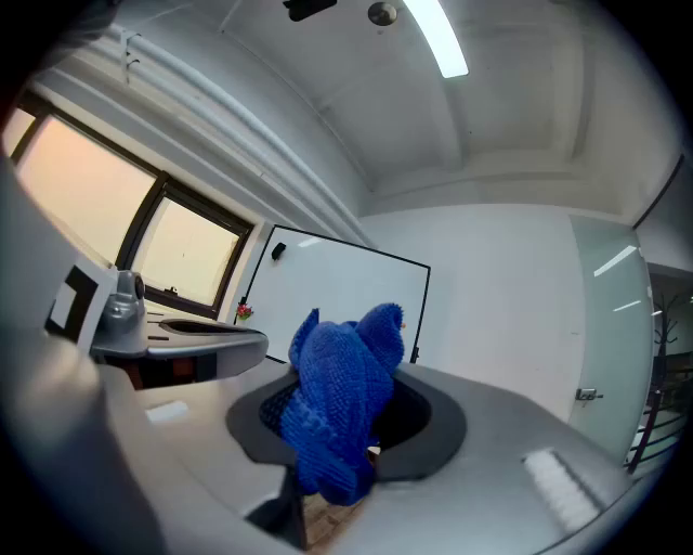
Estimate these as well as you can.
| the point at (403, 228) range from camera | 5.8ft. |
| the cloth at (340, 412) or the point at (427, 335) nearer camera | The cloth at (340, 412). |
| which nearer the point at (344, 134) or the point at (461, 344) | The point at (461, 344). |
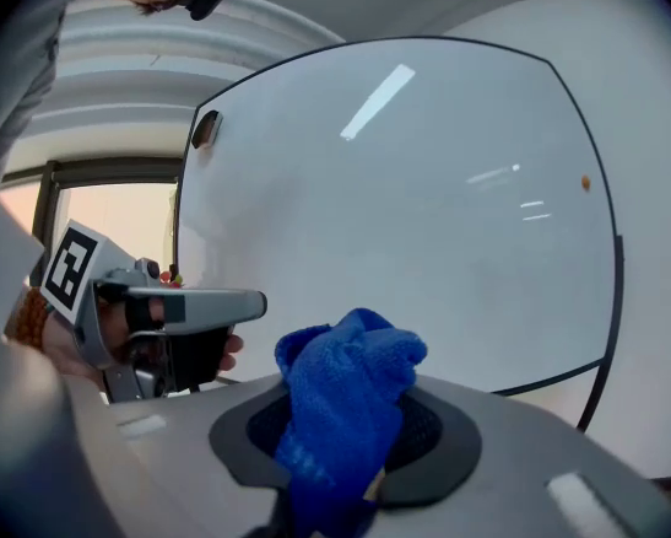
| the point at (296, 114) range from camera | 1.2ft. |
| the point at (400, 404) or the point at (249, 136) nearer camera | The point at (400, 404). |
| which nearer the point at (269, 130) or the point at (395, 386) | The point at (395, 386). |
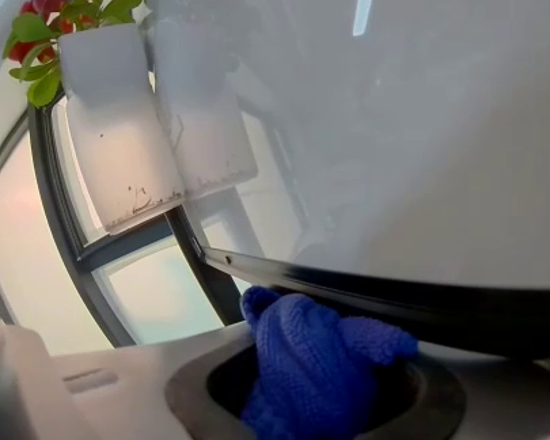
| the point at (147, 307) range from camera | 3.0ft. |
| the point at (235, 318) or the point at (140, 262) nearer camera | The point at (235, 318). |
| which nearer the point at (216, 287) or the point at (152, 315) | The point at (216, 287). |
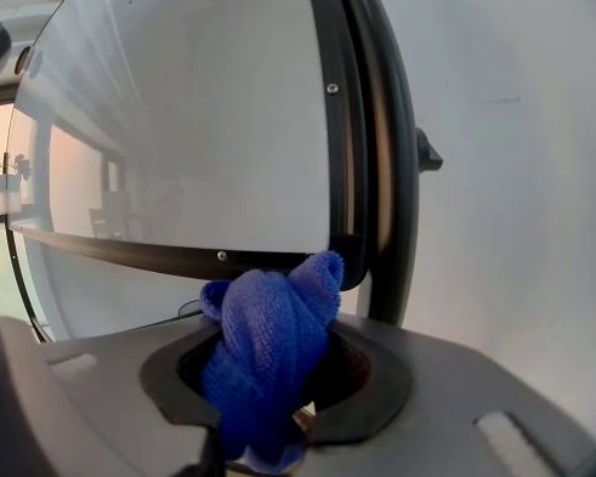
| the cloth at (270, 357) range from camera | 0.2ft. |
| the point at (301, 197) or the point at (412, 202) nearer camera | The point at (412, 202). |
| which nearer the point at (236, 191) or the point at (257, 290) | The point at (257, 290). |
